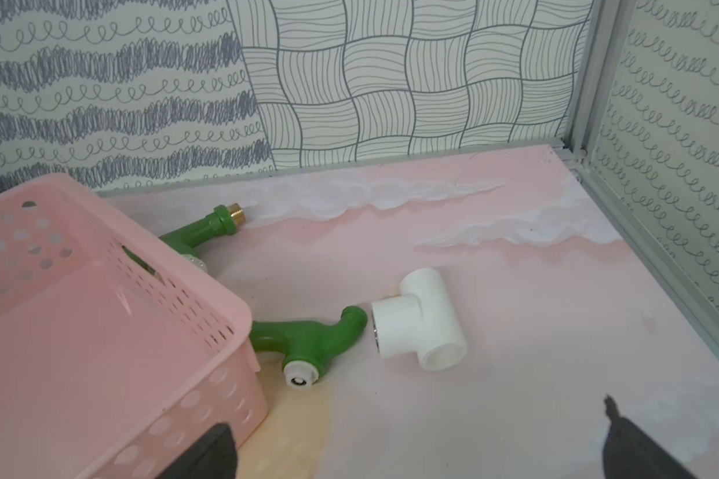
With respect to the fingers, the green fitting near <307, 343> is located on the left.
The gripper's remaining advance to be level with the white fitting near <416, 321> is 0.148 m.
The arm's lateral step to align the jaws with the white fitting near <416, 321> is 0.002 m left.
